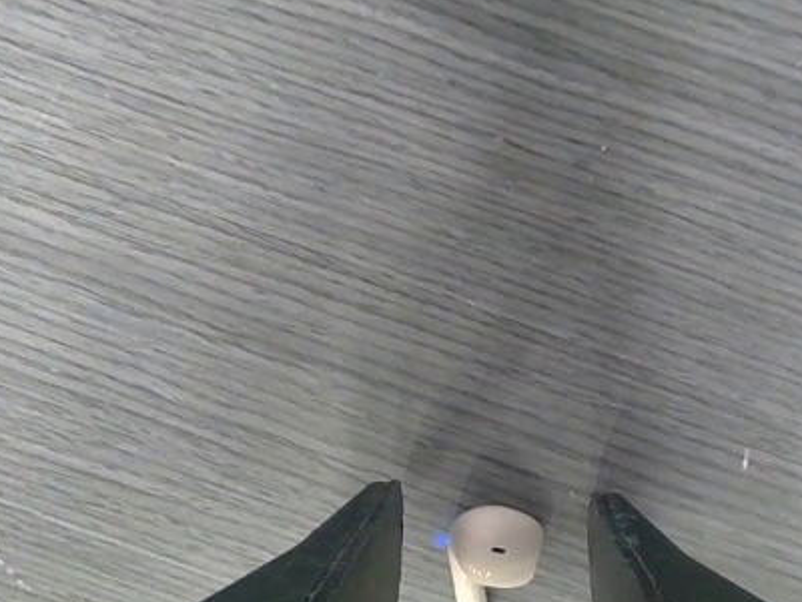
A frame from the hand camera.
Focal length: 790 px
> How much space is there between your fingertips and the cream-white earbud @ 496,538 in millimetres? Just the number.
5
